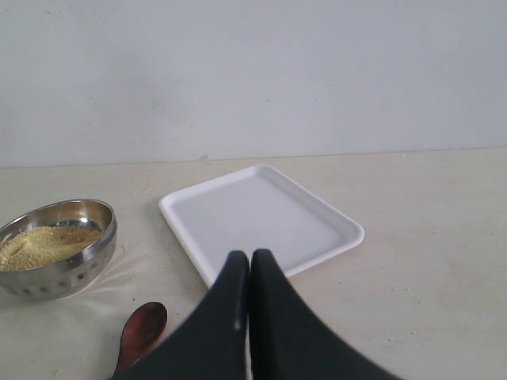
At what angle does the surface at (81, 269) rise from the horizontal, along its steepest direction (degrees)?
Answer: 68 degrees.
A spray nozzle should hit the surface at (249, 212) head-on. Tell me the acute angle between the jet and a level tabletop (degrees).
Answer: 89 degrees.
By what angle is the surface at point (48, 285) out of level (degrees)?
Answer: 69 degrees.
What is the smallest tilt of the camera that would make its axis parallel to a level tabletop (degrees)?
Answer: 29 degrees.
